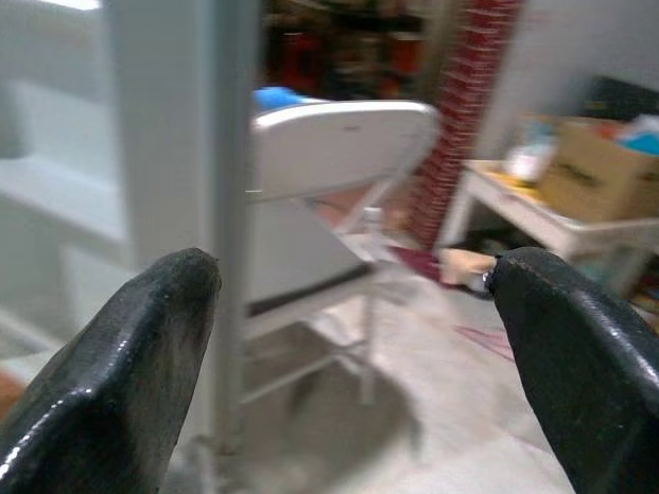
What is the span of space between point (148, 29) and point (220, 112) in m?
0.090

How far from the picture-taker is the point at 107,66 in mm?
290

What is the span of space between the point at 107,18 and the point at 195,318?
10.74 inches

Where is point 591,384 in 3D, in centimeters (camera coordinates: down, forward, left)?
(2.2, 6.6, -4.1)

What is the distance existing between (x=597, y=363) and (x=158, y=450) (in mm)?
72

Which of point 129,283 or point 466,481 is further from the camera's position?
point 466,481

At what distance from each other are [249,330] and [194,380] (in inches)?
24.18

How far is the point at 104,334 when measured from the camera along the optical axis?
6.3 cm

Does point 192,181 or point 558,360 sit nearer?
point 558,360

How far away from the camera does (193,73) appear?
0.344 m

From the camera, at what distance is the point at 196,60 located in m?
0.341

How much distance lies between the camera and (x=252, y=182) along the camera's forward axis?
1.391 ft

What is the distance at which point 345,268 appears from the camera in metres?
0.835

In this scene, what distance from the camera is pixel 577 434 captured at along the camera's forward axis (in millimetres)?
70

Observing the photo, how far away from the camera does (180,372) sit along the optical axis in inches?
3.13

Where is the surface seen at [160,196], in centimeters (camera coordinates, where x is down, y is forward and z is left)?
(-4.4, 37.1, 14.8)

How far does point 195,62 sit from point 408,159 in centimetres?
46.1

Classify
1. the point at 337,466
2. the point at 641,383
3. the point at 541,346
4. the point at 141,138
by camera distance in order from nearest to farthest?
the point at 641,383
the point at 541,346
the point at 141,138
the point at 337,466

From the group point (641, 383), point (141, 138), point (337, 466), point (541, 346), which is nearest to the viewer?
point (641, 383)

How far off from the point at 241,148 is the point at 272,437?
73.4 cm

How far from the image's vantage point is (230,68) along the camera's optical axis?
355 mm

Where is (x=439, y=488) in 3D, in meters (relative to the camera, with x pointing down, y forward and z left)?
(0.506, 0.884, -0.232)

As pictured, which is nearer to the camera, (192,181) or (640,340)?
(640,340)
